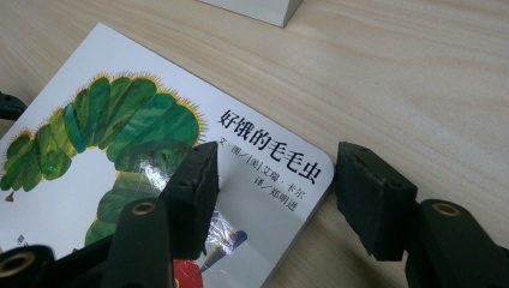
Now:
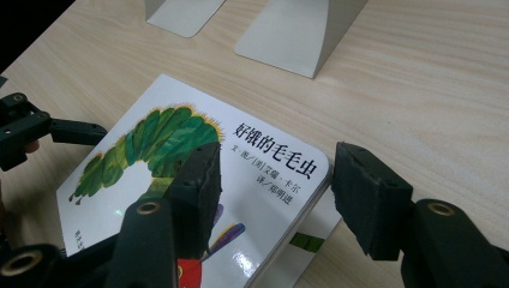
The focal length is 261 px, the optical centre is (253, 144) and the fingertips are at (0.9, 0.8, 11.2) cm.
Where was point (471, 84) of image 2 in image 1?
[488, 31]
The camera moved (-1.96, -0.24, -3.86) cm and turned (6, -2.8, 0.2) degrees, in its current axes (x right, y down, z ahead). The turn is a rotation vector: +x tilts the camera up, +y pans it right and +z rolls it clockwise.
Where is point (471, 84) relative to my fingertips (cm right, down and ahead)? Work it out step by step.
Match in image 1: (488, 31)
Lens distortion: small
Corrected for the turn = (488, 31) rotated by (-6, 2.8, -0.2) degrees = (502, 57)
Disparity in x = 502 − 471 = 31 px
Pixels from centre = 502 − 253 = 249 px
Depth = (focal length × move right − pixels from centre × move ahead) ÷ disparity = (261 × (-1.96) − 249 × (-3.86)) ÷ 31 = (-511.56 − (-961.14)) ÷ 31 = 449.58 ÷ 31 = 14.5 cm
Right of the camera = (x − centre x) × depth ÷ focal length = (471 − 253) × 14.5 ÷ 261 = 12.1 cm
Down from the camera = (y − centre y) × depth ÷ focal length = (84 − 144) × 14.5 ÷ 261 = -3.3 cm
From the fingertips = (right, down, depth) − fingertips = (12.1, -3.3, 14.5) − (0.9, 0.8, 11.2) = (11.2, -4.1, 3.3) cm
Between the fingers? no
